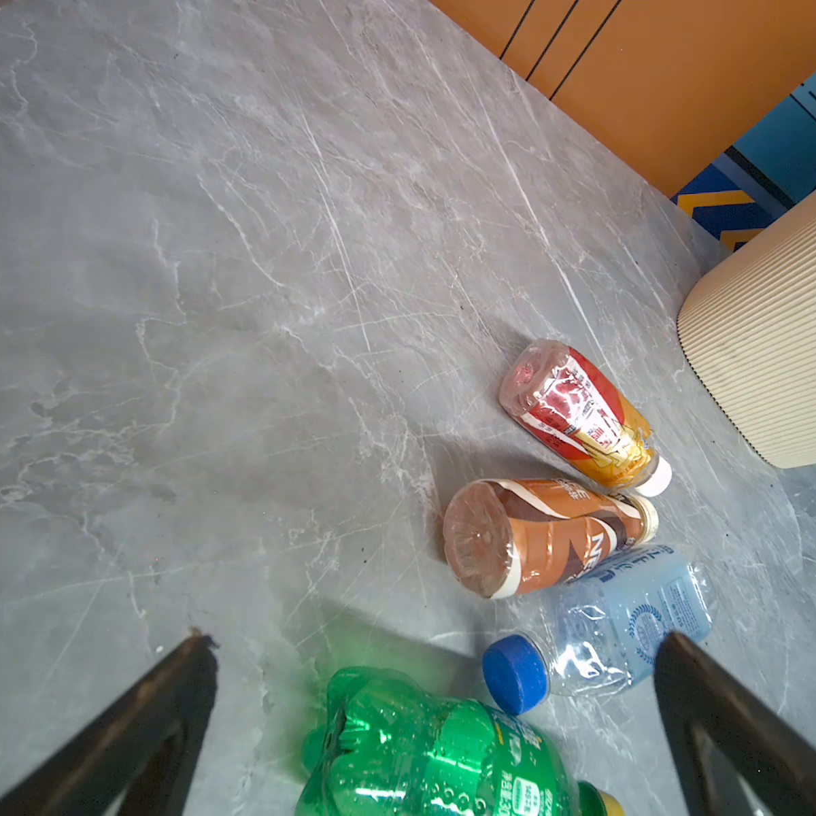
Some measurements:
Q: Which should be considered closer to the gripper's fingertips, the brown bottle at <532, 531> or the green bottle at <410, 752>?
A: green bottle
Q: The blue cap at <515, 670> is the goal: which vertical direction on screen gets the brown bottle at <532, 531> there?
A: down
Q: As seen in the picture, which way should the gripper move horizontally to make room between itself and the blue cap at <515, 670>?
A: left
